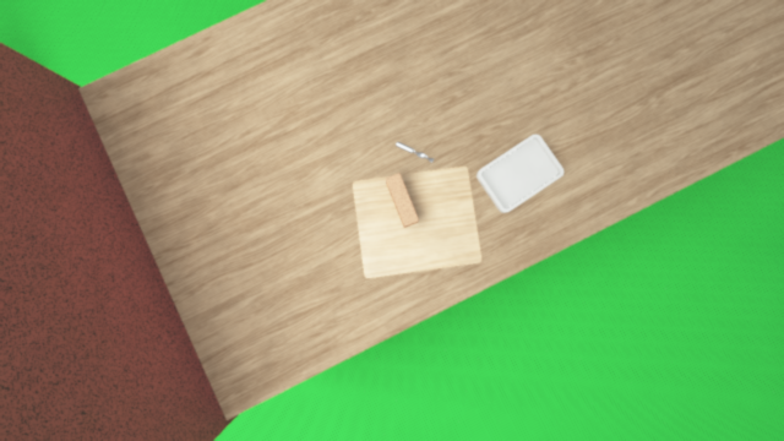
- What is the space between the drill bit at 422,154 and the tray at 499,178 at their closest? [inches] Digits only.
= 3.9
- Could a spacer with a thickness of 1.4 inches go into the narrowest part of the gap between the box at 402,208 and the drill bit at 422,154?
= Yes
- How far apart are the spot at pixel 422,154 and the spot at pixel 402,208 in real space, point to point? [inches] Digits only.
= 5.4
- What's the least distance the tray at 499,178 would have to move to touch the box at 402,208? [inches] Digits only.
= 6.2
